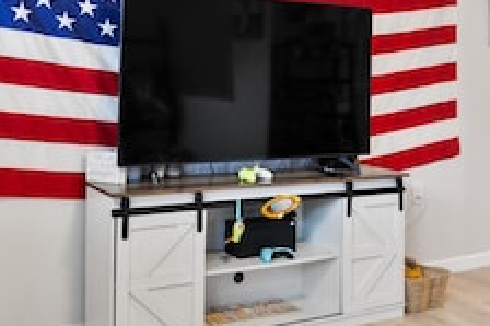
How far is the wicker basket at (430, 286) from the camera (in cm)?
391.8
